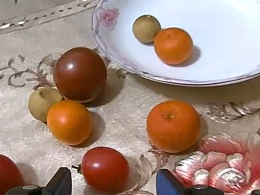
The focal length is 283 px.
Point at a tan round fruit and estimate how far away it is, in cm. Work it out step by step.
Position in the image: (42, 104)
Edge pixels: (32, 115), (54, 87)
Apparent size = √((54 - 32)² + (115 - 87)²) = 36 px
Physical size ≈ 2.7 cm
Depth = focal length × physical size / apparent size = 283 × 2.7 / 36 = 21.2 cm
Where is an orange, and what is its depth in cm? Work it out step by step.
Position in the image: (70, 122)
Edge pixels: (47, 112), (92, 132)
Apparent size = √((92 - 47)² + (132 - 112)²) = 49 px
Physical size ≈ 3.4 cm
Depth = focal length × physical size / apparent size = 283 × 3.4 / 49 = 19.6 cm
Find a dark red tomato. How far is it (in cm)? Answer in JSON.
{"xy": [80, 73], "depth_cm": 20.1}
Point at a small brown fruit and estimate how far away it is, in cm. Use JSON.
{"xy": [145, 29], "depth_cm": 22.7}
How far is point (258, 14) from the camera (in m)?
0.23
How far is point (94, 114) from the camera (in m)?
0.21
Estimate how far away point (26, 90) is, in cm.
24.2
